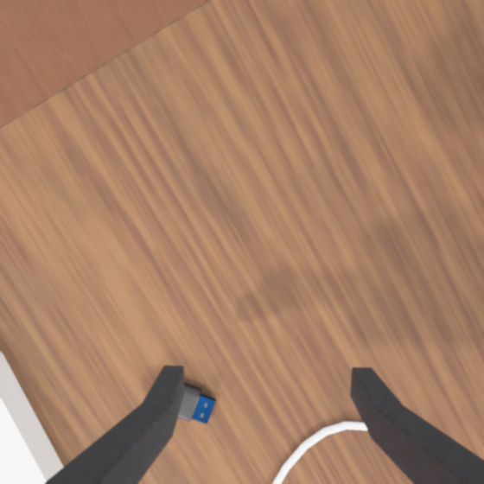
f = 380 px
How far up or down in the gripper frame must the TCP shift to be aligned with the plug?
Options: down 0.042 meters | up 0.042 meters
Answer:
down 0.042 meters
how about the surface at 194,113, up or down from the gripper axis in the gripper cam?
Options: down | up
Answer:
up
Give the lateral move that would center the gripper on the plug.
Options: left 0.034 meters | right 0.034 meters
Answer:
left 0.034 meters
